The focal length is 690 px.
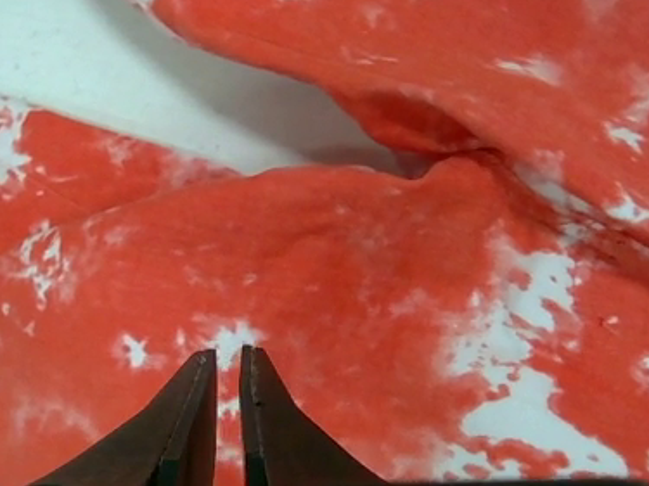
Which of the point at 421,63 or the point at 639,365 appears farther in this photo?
the point at 421,63

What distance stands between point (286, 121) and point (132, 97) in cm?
8.1

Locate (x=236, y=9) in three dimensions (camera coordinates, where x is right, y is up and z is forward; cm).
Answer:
(-3.7, 9.8, 28.8)

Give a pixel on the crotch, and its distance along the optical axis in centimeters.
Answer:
(475, 172), 25.0 centimeters

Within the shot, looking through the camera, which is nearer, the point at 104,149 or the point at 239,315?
the point at 239,315

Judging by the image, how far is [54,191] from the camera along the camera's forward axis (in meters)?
0.322

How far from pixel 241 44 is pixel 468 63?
0.090 m

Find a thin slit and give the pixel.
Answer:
(229, 355)

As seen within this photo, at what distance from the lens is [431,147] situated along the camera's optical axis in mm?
259

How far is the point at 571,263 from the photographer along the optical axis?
25.6 cm

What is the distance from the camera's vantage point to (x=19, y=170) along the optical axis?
33.1 cm

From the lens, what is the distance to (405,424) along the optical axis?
25.2 centimetres

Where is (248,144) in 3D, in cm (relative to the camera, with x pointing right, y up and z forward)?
(-3.5, 4.5, 31.3)

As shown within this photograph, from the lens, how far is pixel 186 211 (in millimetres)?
251

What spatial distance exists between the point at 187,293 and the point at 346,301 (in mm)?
60

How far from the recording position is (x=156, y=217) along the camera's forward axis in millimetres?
253

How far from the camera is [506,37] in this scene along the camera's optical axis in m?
0.297

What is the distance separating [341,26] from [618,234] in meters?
0.136

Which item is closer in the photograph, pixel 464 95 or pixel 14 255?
pixel 464 95
